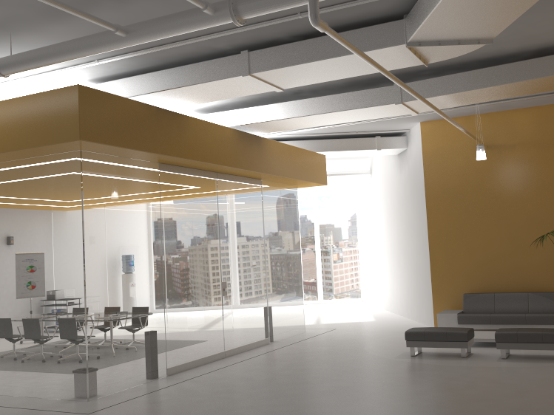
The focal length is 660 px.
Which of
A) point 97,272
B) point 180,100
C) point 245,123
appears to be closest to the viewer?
point 97,272

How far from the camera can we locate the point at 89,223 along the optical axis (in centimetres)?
871

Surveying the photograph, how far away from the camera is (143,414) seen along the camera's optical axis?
299 inches

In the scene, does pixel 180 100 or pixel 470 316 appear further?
pixel 470 316

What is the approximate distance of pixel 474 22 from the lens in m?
6.94

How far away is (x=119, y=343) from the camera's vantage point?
29.7 ft

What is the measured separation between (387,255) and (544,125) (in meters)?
6.16

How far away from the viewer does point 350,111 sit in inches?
421

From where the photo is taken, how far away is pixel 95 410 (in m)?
7.90

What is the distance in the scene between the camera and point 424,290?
583 inches

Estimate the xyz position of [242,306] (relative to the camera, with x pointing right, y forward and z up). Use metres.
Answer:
(-0.65, 12.20, -1.85)

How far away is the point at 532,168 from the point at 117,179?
8526 millimetres

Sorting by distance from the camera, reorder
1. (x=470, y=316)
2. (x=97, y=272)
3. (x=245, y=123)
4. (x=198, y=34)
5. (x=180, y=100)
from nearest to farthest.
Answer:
(x=198, y=34)
(x=97, y=272)
(x=180, y=100)
(x=245, y=123)
(x=470, y=316)

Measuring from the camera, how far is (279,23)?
305 inches

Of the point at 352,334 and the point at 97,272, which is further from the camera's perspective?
the point at 352,334

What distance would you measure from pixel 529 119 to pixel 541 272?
10.2 ft

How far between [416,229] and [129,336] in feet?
26.4

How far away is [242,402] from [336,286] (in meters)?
14.4

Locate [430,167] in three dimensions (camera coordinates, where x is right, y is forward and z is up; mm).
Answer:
(3336, 14341, 879)

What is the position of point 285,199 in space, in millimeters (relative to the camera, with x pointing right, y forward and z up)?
(191, 14217, 184)

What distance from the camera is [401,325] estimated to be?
49.2 ft

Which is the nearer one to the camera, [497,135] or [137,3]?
[137,3]

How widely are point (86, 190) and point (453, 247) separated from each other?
8.34m
